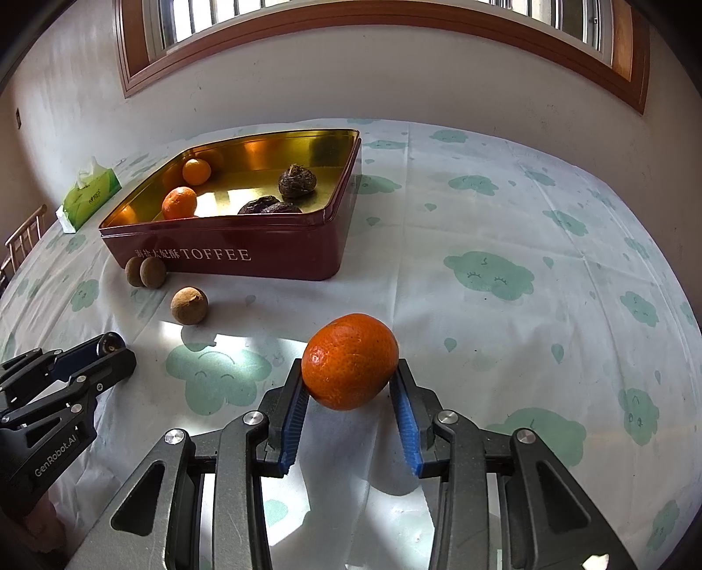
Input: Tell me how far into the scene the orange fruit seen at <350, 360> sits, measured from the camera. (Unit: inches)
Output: 3.7in
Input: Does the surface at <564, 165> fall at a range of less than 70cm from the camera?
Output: yes
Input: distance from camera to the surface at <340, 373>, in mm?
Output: 93mm
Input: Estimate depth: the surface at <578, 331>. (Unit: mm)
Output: 140mm
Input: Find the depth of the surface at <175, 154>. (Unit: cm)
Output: 42.2cm
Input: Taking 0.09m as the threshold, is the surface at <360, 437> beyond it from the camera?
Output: yes
